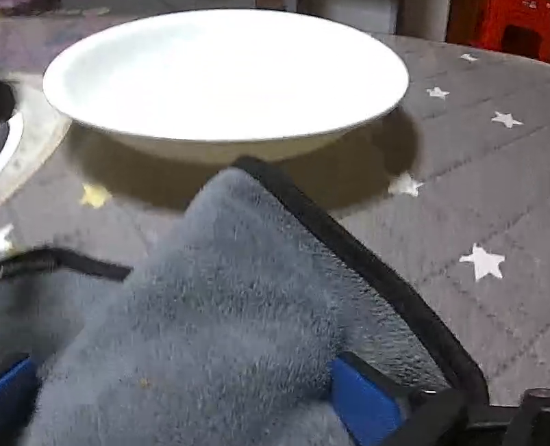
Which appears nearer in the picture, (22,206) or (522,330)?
(522,330)

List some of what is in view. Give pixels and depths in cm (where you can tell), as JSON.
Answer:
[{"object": "grey fluffy cloth", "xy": [205, 328]}, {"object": "white shallow bowl", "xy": [226, 81], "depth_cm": 37.4}]

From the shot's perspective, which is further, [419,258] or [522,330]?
[419,258]

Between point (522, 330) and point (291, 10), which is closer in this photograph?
point (522, 330)

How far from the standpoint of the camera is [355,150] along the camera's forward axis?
31.4 cm

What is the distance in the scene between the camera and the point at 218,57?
387 millimetres

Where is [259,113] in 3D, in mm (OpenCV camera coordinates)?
(-9, -74, 343)

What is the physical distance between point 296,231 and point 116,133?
0.123m

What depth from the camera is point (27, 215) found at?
0.247 m

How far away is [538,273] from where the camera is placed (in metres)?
0.234

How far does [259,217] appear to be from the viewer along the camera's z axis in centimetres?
16.6

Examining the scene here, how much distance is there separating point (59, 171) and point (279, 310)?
0.189m

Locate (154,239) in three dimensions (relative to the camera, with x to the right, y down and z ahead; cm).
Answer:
(-5.7, 0.8, 23.7)

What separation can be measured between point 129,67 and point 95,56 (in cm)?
3.0

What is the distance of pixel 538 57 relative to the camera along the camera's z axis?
1.848 meters

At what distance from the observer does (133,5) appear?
201.5 cm

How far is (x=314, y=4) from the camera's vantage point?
82.37 inches
